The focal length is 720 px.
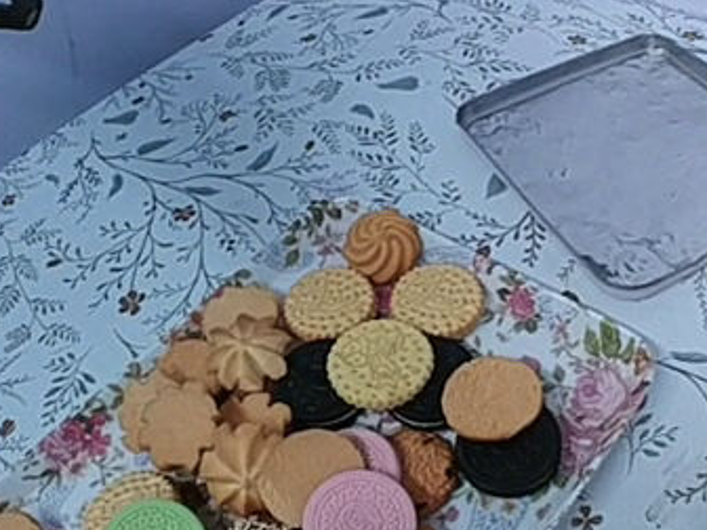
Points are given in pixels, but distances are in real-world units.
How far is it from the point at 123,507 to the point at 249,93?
34.5 cm

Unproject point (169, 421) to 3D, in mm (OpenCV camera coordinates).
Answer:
(-81, 71, 309)

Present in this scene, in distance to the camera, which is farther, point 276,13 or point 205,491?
point 276,13

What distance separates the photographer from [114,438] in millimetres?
340

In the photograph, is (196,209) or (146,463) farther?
(196,209)

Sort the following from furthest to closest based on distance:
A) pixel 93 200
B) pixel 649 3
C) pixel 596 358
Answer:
pixel 649 3, pixel 93 200, pixel 596 358

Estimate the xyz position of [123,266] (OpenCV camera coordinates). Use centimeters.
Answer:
(-14.3, 0.1, 43.1)

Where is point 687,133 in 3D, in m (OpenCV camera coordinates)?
(0.213, -0.080, 0.418)

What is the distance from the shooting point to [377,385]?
0.311 meters

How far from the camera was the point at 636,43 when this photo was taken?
0.481 meters

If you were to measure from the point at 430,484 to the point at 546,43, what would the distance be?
0.362 m

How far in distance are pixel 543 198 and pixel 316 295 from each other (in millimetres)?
144

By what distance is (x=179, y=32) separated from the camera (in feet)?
2.252

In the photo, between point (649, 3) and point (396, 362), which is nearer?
point (396, 362)

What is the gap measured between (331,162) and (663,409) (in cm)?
25.9

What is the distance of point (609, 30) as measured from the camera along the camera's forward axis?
51.6cm

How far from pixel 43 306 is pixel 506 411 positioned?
0.288 meters

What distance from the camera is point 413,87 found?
0.505 metres

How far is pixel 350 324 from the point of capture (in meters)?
0.350

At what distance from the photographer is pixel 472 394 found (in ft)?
0.989

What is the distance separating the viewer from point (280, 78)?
0.546 metres

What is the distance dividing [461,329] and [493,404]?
0.172 feet

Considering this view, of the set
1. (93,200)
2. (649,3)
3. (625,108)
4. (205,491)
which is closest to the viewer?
(205,491)
